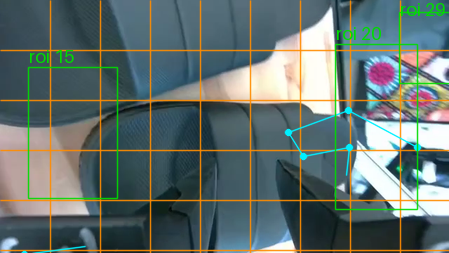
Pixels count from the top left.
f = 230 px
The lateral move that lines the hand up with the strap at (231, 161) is 0.7 cm left.
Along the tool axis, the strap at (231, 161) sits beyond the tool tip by 0.9 cm.
